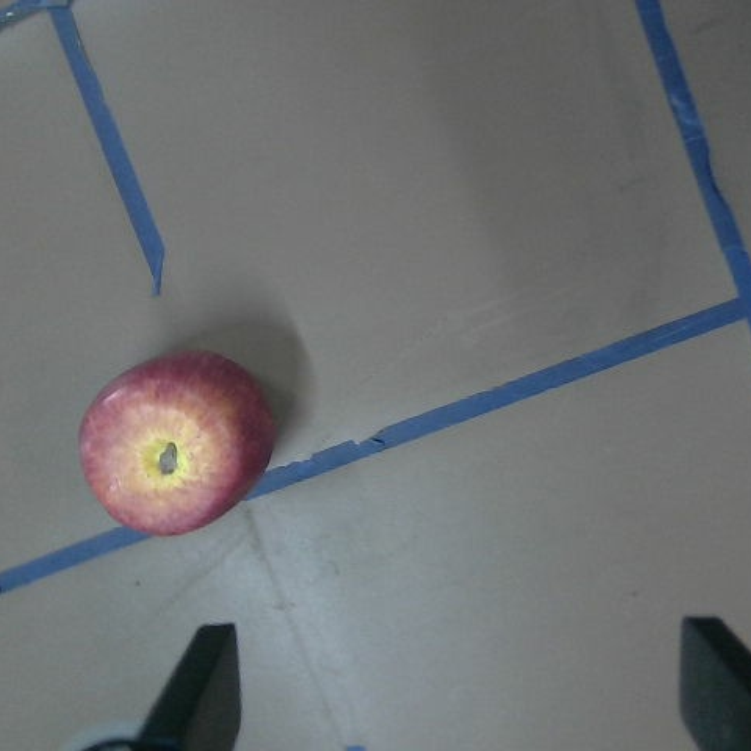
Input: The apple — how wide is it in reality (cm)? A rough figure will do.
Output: about 7 centimetres
